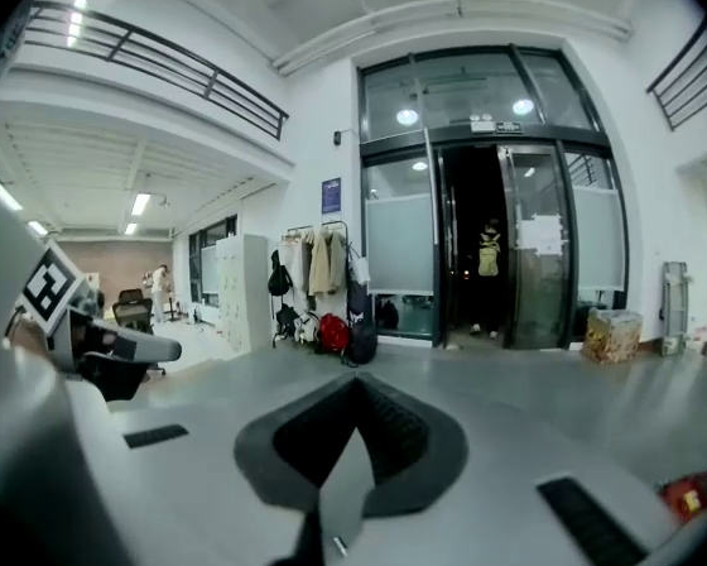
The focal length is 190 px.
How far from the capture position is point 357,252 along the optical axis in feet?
7.981

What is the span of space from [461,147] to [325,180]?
6.035 ft

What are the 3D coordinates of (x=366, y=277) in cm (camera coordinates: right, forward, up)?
(14.0, 199.6, 6.0)

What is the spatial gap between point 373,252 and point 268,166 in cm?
190.5

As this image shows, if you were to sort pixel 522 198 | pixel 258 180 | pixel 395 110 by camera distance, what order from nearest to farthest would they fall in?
pixel 522 198, pixel 395 110, pixel 258 180

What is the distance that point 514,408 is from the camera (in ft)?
3.230

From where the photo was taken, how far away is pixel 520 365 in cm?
149.2

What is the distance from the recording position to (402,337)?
2.417 meters

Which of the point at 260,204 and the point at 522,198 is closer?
the point at 522,198

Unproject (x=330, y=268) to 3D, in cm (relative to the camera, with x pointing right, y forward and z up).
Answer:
(-24.3, 196.8, 15.1)

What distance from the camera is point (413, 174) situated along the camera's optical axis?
224.9cm

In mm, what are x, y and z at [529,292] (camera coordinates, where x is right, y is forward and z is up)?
(2033, 1734, -121)

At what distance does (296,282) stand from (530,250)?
2.737 meters

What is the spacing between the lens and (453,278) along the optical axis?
212.0cm

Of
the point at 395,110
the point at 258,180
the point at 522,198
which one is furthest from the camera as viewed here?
the point at 258,180

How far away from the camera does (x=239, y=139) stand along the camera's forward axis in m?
1.807

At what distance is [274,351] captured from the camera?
7.356ft

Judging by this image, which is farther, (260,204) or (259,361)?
(260,204)

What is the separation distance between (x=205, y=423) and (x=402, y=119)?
12.964ft

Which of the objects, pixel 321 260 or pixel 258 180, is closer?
pixel 321 260

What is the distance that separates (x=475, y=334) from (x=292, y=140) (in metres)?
3.933

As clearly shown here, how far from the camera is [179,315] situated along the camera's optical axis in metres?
5.011

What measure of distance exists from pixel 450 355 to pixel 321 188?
8.764ft
